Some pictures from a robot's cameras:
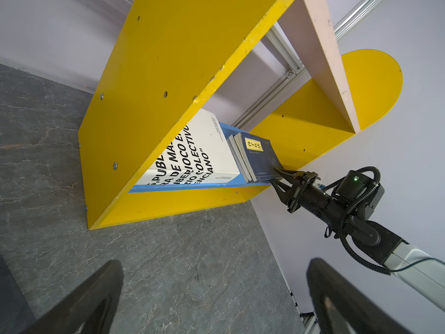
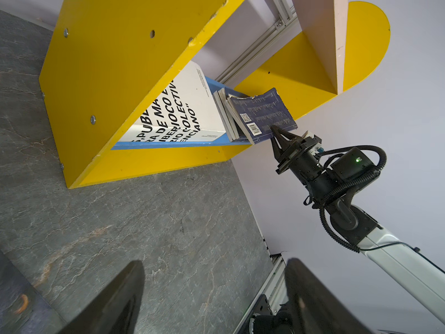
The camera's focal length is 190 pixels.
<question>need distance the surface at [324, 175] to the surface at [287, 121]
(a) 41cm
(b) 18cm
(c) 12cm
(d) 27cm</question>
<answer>(b) 18cm</answer>
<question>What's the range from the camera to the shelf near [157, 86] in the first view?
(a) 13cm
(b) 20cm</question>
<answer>(b) 20cm</answer>
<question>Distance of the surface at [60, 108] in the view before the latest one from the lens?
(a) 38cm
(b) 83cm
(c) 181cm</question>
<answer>(a) 38cm</answer>
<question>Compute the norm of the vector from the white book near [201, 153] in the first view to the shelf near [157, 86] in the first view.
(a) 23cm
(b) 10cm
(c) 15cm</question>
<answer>(c) 15cm</answer>
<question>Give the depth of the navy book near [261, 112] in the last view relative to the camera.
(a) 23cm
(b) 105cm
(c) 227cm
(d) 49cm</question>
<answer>(d) 49cm</answer>
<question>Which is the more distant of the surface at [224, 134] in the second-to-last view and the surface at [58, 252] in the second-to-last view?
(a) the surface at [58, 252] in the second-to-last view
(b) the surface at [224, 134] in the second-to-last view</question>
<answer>(b) the surface at [224, 134] in the second-to-last view</answer>
